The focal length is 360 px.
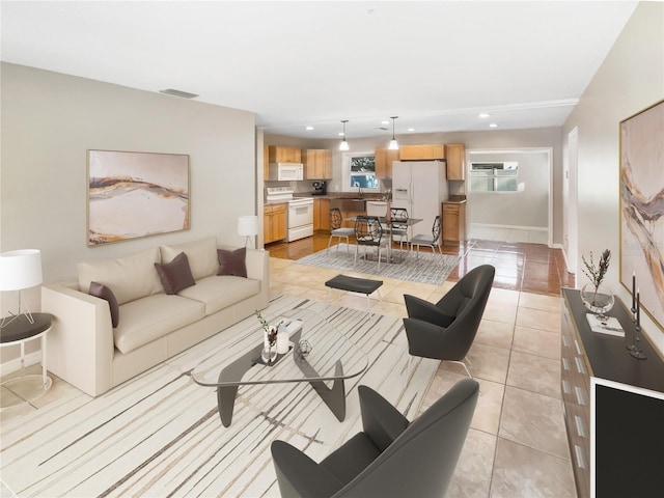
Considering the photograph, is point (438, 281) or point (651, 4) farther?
point (438, 281)

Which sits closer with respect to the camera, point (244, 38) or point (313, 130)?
point (244, 38)

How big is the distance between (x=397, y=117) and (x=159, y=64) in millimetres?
4142

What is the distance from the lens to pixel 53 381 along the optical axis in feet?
9.68

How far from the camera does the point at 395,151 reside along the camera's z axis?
9141 mm

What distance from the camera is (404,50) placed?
9.50 ft

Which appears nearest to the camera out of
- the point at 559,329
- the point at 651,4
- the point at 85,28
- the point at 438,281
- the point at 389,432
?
the point at 389,432

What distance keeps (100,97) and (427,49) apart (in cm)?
313

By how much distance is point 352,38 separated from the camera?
2.64 metres

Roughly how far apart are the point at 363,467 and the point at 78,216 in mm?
3464

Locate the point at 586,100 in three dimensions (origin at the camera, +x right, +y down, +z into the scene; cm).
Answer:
(283, -166, 405)

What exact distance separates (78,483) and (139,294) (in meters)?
1.87

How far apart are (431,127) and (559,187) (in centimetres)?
293

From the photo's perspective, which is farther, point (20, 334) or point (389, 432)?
point (20, 334)

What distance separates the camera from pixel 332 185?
10.7m

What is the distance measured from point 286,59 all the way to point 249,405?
2.79 metres

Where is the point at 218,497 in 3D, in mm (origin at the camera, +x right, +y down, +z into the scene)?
(-587, 1283, 1878)

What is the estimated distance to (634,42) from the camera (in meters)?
2.23

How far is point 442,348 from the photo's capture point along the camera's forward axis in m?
2.73

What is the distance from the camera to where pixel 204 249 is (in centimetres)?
432

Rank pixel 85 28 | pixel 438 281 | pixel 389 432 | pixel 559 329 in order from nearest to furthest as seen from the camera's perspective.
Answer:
pixel 389 432
pixel 85 28
pixel 559 329
pixel 438 281

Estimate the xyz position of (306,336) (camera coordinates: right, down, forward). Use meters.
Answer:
(-0.20, 0.69, 2.87)

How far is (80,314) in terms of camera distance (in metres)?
2.75
